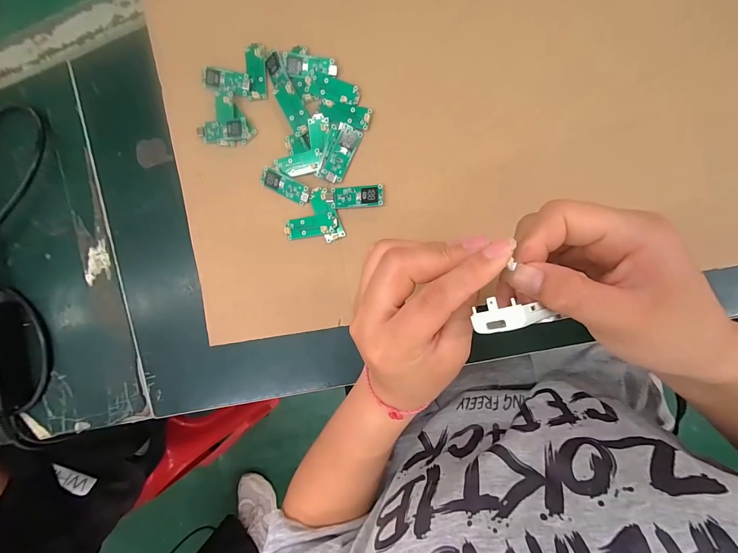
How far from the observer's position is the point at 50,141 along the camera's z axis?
0.352 meters

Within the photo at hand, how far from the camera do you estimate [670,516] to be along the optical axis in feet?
0.536

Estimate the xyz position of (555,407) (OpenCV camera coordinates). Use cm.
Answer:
(14.7, 10.4, 25.2)

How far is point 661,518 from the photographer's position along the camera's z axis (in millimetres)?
164

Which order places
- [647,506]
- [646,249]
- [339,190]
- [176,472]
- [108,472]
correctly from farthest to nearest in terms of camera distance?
1. [176,472]
2. [108,472]
3. [339,190]
4. [647,506]
5. [646,249]

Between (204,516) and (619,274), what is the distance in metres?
1.430

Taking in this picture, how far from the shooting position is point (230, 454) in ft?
3.710

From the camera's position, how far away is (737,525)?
15.2cm

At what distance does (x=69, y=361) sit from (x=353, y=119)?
407 mm

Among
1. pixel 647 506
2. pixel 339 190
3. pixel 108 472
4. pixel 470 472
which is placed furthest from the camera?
pixel 108 472

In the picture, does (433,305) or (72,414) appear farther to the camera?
(72,414)

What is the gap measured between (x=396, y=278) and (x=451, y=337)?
0.156 ft

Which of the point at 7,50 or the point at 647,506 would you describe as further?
the point at 7,50

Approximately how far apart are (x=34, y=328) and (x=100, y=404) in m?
0.119

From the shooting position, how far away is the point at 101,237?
0.350 m

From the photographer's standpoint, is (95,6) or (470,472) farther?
(95,6)

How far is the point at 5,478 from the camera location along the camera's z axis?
0.397 meters

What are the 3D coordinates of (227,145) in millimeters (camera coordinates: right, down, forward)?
(-139, -128, 313)

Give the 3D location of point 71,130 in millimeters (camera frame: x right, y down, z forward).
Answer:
(-325, -160, 350)

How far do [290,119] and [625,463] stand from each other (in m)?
0.357

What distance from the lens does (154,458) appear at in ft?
2.190

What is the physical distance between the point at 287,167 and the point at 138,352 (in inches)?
10.13

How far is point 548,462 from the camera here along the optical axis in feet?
0.691
